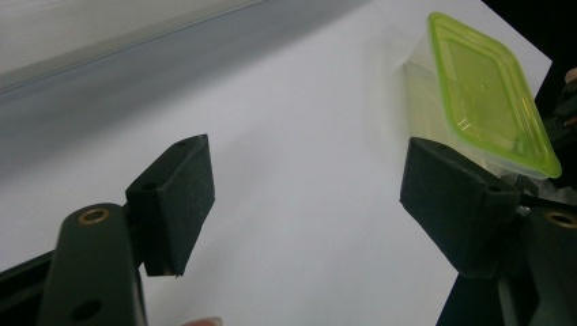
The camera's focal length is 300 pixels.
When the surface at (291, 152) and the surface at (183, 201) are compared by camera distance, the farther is the surface at (291, 152).
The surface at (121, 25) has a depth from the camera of 7.4 inches.
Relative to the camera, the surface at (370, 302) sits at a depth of 7.1 inches.
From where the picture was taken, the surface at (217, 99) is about 8.1 inches away.
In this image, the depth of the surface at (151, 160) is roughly 6.7 inches.
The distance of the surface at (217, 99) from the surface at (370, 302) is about 6.5 inches.
